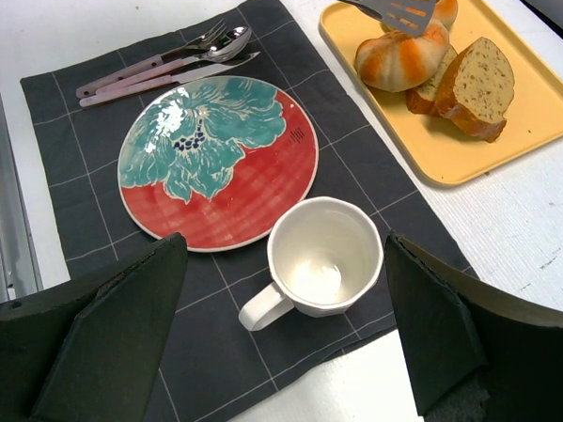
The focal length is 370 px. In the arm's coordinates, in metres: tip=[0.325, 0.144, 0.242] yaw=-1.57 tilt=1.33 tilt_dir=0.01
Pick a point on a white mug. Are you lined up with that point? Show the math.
White mug: pixel (324, 245)
Where the gripper would land if lowered straight down: (292, 298)
Gap right in the image ≈ 0.026 m
Gap up in the image ≈ 0.056 m
Image right, in the arm's axes = (cos(yaw), sin(yaw)) = (cos(-1.57), sin(-1.57)) = (0.001, -1.000)
Image up, in the arm's axes = (-sin(yaw), cos(yaw)) = (1.000, 0.001)
Move = gap right · image right + gap up · image up = 0.026 · (0.001, -1.000) + 0.056 · (1.000, 0.001) = (0.056, -0.026) m
Goal = tip + move = (0.325, 0.144) + (0.056, -0.026) = (0.381, 0.118) m
Length of the move = √(0.056² + (-0.026)²) = 0.062 m
Lined up (within 0.02 m)? 0.062 ≥ 0.02, so no
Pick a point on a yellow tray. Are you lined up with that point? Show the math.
Yellow tray: pixel (546, 111)
Where the gripper would land if lowered straight down: (292, 298)
Gap right in the image ≈ 0.299 m
Gap up in the image ≈ 0.243 m
Image right, in the arm's axes = (cos(yaw), sin(yaw)) = (cos(-1.57), sin(-1.57)) = (0.001, -1.000)
Image up, in the arm's axes = (-sin(yaw), cos(yaw)) = (1.000, 0.001)
Move = gap right · image right + gap up · image up = 0.299 · (0.001, -1.000) + 0.243 · (1.000, 0.001) = (0.243, -0.299) m
Goal = tip + move = (0.325, 0.144) + (0.243, -0.299) = (0.568, -0.155) m
Length of the move = √(0.243² + (-0.299)²) = 0.385 m
Lined up (within 0.02 m)? 0.385 ≥ 0.02, so no
